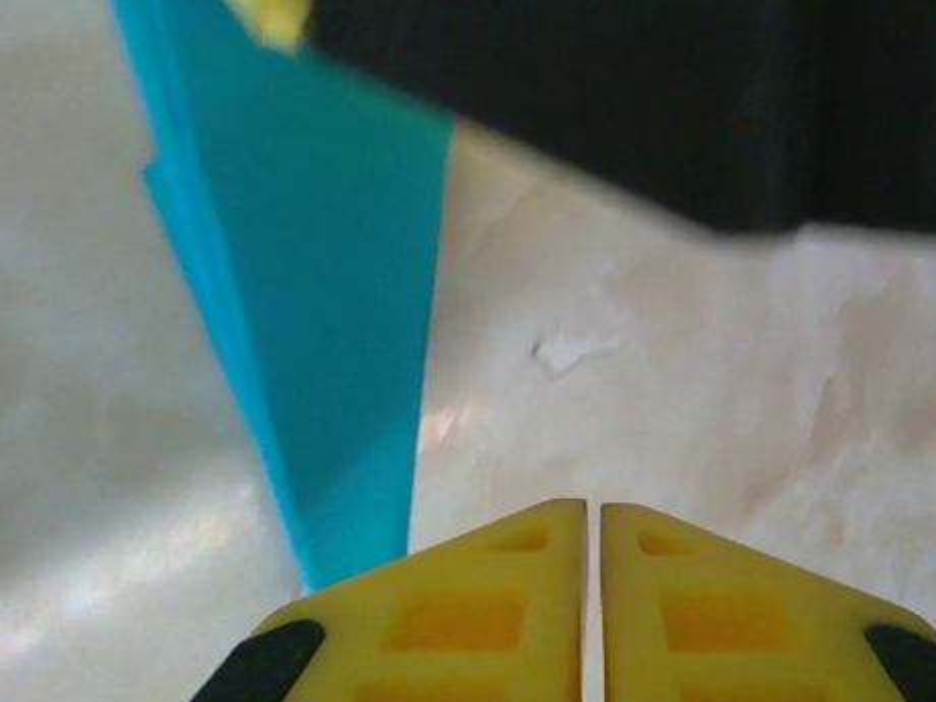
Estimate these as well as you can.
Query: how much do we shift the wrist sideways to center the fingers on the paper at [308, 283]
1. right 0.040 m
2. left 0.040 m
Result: 2. left 0.040 m
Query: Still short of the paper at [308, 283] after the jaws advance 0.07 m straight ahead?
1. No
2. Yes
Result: 1. No
